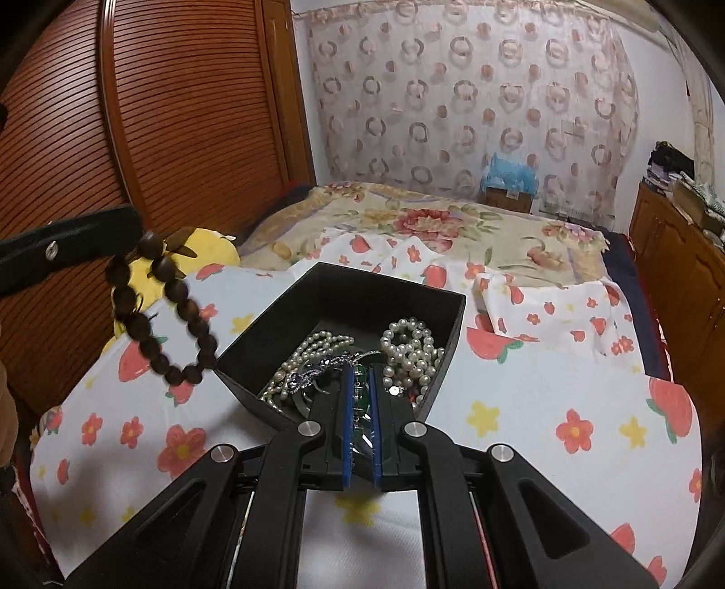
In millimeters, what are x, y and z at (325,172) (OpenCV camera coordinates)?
(-302, -1124, 2164)

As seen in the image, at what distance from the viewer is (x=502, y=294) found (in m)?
0.578

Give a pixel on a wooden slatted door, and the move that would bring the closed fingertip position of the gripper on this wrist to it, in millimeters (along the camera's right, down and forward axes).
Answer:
(158, 114), offset (-640, -640, 413)

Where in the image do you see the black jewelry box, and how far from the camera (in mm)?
[349, 295], 238 mm

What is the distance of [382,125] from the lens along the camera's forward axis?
67.26 inches

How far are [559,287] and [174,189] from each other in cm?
120.5

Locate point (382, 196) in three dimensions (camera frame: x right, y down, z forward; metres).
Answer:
(0.098, -0.509, 1.232)

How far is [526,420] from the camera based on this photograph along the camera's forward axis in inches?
6.40

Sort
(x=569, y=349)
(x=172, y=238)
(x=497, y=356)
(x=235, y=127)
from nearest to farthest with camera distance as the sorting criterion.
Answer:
(x=497, y=356) < (x=569, y=349) < (x=172, y=238) < (x=235, y=127)

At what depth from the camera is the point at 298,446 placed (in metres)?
0.071

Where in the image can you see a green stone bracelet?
(360, 395)

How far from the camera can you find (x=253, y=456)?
72 millimetres

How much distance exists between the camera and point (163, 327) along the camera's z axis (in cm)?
29.0

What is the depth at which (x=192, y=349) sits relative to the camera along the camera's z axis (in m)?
0.256

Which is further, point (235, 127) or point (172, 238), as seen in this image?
point (235, 127)

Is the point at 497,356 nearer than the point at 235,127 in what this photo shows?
Yes

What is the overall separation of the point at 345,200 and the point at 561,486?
4.052 feet

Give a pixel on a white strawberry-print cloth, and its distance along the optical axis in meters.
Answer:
[543, 395], 0.174 meters

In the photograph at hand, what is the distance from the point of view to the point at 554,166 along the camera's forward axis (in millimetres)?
1332

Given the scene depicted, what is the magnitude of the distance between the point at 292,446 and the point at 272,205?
123.6cm

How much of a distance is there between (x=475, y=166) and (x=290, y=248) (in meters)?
1.473
